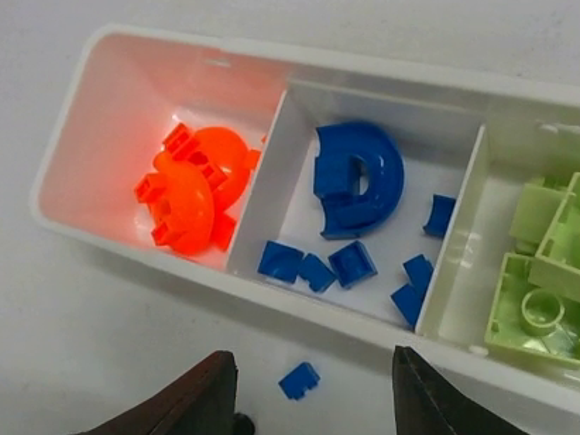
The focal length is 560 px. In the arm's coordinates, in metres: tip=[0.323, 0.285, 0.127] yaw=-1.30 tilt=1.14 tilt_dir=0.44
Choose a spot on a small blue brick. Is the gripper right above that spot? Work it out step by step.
Small blue brick: at (304, 377)
Going straight down, the gripper lands at: (402, 383)
Offset right in the picture ≈ -0.044 m
Offset up in the picture ≈ 0.004 m
Picture right, in the arm's axes = (cos(yaw), sin(yaw)) = (cos(-1.30), sin(-1.30)) = (0.267, -0.964)
Picture up, in the arm's axes = (-sin(yaw), cos(yaw)) = (0.964, 0.267)
Move = offset right * picture right + offset up * picture up = -0.044 * (0.267, -0.964) + 0.004 * (0.964, 0.267) = (-0.008, 0.043) m
Target = tip + move = (0.323, 0.285) + (-0.008, 0.043) = (0.315, 0.328) m
Distance to move = sqrt((-0.008)^2 + 0.043^2) = 0.044 m
Lined up (within 0.02 m)? 0.044 >= 0.02, so no
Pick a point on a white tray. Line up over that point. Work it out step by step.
White tray: at (476, 133)
Going straight down, the gripper lands at: (402, 383)
Offset right in the picture ≈ 0.041 m
Offset up in the picture ≈ 0.092 m
Picture right, in the arm's axes = (cos(yaw), sin(yaw)) = (cos(-1.30), sin(-1.30)) = (0.267, -0.964)
Picture up, in the arm's axes = (-sin(yaw), cos(yaw)) = (0.964, 0.267)
Move = offset right * picture right + offset up * picture up = 0.041 * (0.267, -0.964) + 0.092 * (0.964, 0.267) = (0.100, -0.015) m
Target = tip + move = (0.323, 0.285) + (0.100, -0.015) = (0.423, 0.270) m
Distance to move = sqrt(0.100^2 + (-0.015)^2) = 0.101 m
Lined up to begin with (within 0.02 m)? 0.101 >= 0.02, so no
